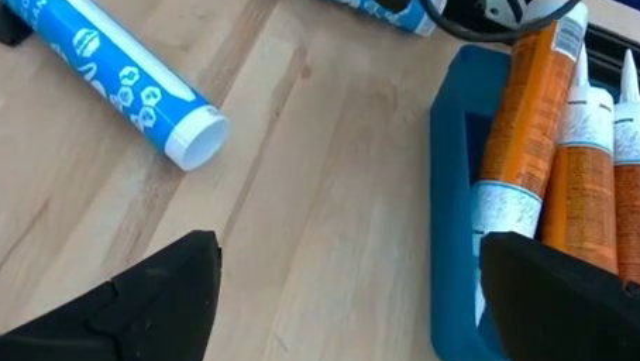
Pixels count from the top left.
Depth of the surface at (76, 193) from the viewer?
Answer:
Its depth is about 0.298 m.
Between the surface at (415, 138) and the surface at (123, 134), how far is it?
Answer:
It comes to 0.238 m.
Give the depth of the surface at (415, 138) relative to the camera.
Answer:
About 0.401 m from the camera.
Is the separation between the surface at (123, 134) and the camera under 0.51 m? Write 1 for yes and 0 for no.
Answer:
1
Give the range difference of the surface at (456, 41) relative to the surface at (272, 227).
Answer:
About 0.157 m further away.
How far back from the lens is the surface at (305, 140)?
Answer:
About 0.369 m.
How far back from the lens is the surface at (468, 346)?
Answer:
Depth: 0.275 m.
